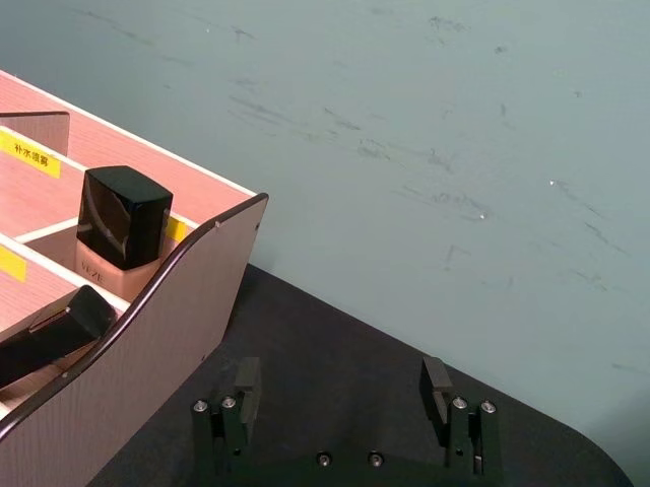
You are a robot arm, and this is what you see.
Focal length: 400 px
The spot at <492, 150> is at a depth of 0.34 m.
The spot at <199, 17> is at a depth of 0.38 m.
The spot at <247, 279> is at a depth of 0.41 m.
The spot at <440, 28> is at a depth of 0.33 m.
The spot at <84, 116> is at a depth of 0.29 m.
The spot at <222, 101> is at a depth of 0.41 m.
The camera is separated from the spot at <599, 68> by 0.30 m.
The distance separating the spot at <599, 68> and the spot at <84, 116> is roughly 0.39 m.
